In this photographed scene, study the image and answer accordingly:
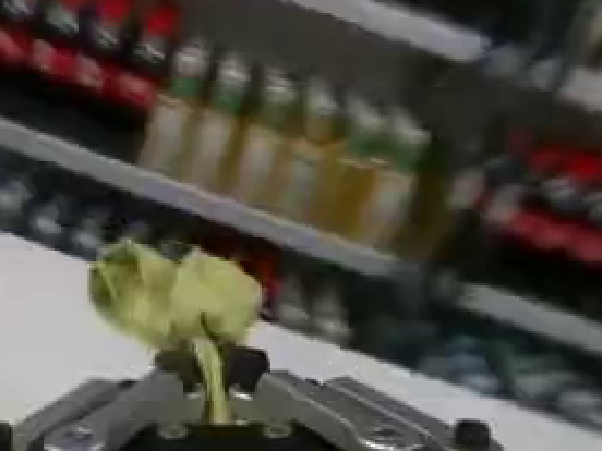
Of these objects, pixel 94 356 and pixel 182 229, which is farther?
pixel 182 229

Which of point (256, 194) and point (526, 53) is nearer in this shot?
point (526, 53)

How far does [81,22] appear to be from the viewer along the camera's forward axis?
3.465 feet

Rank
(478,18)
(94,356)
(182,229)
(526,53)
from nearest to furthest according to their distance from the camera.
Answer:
(94,356) → (526,53) → (478,18) → (182,229)

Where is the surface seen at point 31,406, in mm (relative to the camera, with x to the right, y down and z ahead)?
(-165, 112, 426)

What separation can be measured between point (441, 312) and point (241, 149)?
0.390m

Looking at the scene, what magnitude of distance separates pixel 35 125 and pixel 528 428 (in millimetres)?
814

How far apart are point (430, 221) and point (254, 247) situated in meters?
0.339

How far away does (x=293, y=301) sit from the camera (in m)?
1.273

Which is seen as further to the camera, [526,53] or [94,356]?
[526,53]

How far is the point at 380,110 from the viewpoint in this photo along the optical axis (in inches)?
49.35

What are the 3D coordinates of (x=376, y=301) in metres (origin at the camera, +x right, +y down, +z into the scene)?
(0.113, 0.121, 1.208)

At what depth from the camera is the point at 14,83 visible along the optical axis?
42.18 inches

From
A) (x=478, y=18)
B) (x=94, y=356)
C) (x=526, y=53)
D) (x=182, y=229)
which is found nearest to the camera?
(x=94, y=356)

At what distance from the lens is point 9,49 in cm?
104.2

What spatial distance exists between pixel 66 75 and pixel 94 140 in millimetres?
113

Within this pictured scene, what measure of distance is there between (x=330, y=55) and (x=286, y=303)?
0.481 meters

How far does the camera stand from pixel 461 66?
3.892 ft

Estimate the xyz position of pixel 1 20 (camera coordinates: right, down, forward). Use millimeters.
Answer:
(-460, -316, 1032)

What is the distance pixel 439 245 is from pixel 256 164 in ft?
0.979

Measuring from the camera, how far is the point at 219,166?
1145 millimetres

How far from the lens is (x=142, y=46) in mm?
1077

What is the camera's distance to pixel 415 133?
117.8cm
